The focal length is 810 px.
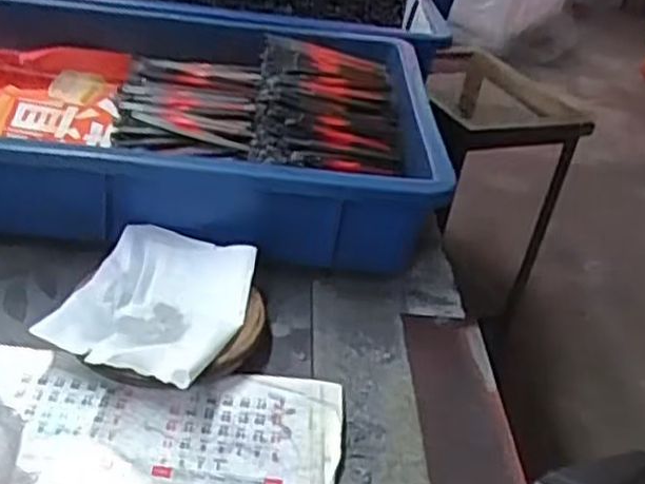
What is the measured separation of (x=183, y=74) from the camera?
0.69m

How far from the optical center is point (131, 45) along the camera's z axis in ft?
2.46

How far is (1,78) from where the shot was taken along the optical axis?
742 millimetres

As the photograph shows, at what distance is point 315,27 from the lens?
2.437ft

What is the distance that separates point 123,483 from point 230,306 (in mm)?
134

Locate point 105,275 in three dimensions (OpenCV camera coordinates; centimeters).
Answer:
(-13.1, 2.0, 48.0)

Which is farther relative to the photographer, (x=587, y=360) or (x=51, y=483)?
(x=587, y=360)

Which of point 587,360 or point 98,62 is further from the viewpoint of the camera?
point 587,360

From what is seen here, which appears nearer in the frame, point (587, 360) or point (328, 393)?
point (328, 393)

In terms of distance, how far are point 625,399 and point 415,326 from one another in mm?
1472

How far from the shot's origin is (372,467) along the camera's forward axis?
0.41 m

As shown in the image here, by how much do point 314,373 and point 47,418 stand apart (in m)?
0.15

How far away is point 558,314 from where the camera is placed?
1774 millimetres

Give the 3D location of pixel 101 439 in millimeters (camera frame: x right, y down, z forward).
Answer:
(-110, 98, 397)

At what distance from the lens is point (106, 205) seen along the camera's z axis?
508mm

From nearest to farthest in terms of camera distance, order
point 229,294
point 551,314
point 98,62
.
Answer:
point 229,294
point 98,62
point 551,314

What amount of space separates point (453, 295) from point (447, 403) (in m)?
0.10

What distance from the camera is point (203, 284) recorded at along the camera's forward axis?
0.49 meters

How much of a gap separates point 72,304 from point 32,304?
0.04 m

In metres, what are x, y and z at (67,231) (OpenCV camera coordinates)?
(-0.168, -0.007, 0.523)

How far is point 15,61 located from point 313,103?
324mm

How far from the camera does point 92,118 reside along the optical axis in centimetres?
69.3

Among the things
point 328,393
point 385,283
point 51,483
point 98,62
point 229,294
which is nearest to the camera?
point 51,483
